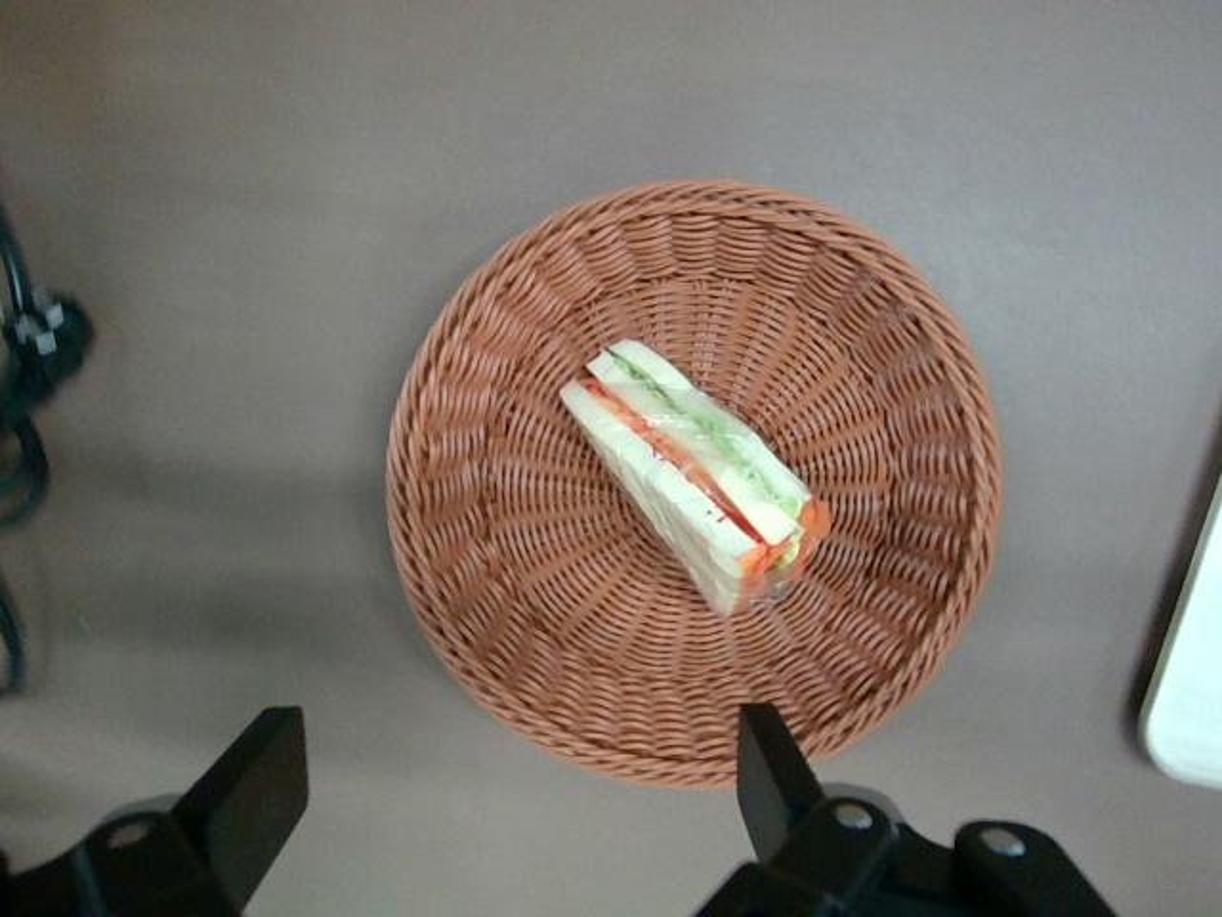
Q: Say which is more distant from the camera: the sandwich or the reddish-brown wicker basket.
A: The reddish-brown wicker basket is the farther one.
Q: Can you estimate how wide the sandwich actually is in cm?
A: Around 6.2 centimetres, I'd say.
